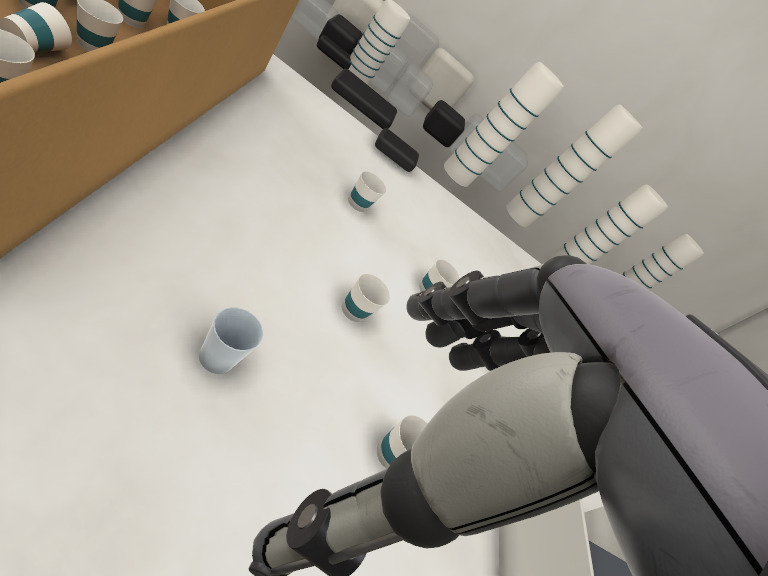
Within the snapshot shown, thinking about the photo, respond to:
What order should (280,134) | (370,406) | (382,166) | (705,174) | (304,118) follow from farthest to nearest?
(705,174) > (382,166) > (304,118) > (280,134) > (370,406)

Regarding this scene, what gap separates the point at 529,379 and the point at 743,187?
2267mm

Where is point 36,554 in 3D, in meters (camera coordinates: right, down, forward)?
(-0.329, 0.252, 0.432)

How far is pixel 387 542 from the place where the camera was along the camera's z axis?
0.092m

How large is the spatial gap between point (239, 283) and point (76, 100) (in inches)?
13.48

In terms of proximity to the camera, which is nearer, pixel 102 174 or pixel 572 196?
pixel 102 174

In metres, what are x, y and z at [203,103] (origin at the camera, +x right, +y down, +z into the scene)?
(-0.359, -0.367, 0.910)

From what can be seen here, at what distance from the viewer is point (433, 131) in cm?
165.0

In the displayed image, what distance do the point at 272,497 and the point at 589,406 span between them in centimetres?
60.4

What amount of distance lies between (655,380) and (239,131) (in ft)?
3.496

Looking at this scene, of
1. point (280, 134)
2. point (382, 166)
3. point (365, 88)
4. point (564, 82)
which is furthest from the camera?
point (564, 82)

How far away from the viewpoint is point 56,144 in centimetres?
51.6

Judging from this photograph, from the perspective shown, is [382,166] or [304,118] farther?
[382,166]

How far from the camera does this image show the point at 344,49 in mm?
1533

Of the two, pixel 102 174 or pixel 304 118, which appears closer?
pixel 102 174

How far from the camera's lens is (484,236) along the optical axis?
145.0cm

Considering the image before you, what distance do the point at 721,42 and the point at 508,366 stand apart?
200.5 cm

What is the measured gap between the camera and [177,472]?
0.543m

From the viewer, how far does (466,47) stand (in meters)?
1.674

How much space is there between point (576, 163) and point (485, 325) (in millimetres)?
1533

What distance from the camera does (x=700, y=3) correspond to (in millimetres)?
1476

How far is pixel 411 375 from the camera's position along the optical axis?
880 millimetres

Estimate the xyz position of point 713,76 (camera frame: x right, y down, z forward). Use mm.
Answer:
(1150, -738, 1595)
